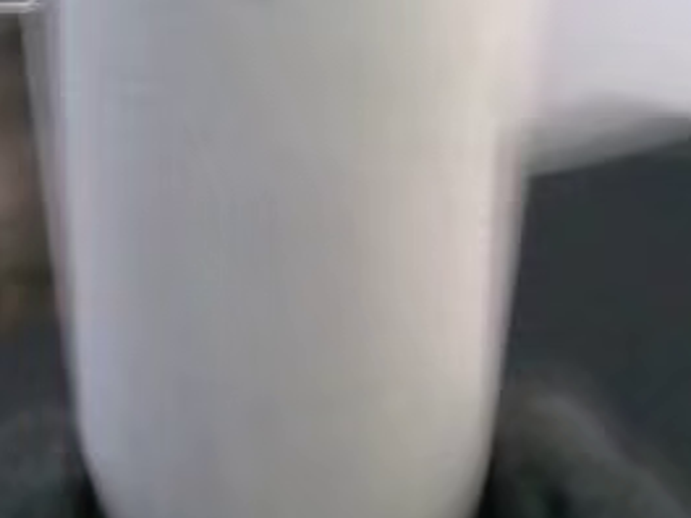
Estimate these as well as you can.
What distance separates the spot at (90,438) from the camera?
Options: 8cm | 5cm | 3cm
8cm
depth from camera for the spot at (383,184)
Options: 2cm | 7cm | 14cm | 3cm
7cm
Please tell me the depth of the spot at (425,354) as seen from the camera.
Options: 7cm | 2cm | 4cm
7cm
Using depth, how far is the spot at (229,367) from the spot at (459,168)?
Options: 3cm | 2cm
2cm
